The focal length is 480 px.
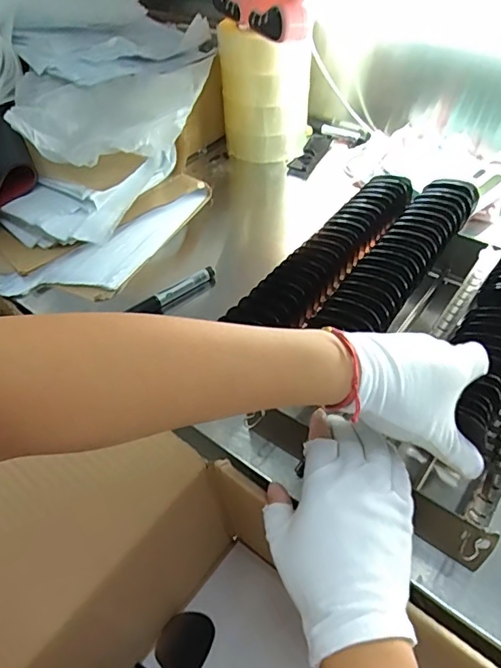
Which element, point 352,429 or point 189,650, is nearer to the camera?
point 352,429

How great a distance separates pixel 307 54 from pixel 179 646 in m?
0.761

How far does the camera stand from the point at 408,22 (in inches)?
30.65

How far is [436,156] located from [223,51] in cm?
36.4

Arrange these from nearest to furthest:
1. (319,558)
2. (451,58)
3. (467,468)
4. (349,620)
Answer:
(349,620) < (319,558) < (467,468) < (451,58)

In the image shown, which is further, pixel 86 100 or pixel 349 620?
pixel 86 100

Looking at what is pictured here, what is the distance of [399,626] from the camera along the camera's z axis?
267 millimetres

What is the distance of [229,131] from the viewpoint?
81.4 centimetres

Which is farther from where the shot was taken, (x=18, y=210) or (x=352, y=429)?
(x=18, y=210)

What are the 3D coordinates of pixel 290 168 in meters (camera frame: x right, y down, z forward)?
(0.065, -0.269, 0.785)

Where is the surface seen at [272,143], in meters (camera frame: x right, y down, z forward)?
(0.036, -0.311, 0.791)

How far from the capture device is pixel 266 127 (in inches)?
30.00

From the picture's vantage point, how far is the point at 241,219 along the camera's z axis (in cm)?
84.1

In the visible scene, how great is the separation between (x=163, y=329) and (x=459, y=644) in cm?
26.4

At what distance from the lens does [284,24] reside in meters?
0.633

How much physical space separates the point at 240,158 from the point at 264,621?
673 mm

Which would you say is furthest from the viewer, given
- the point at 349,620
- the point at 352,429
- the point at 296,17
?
the point at 296,17

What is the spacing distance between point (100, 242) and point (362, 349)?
1.479ft

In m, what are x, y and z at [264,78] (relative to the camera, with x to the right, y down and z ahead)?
(0.021, -0.377, 0.716)

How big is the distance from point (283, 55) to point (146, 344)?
0.604m

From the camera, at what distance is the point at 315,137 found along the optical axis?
847 mm

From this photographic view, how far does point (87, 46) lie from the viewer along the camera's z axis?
72.0cm

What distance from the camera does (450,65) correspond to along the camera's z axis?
2.399ft
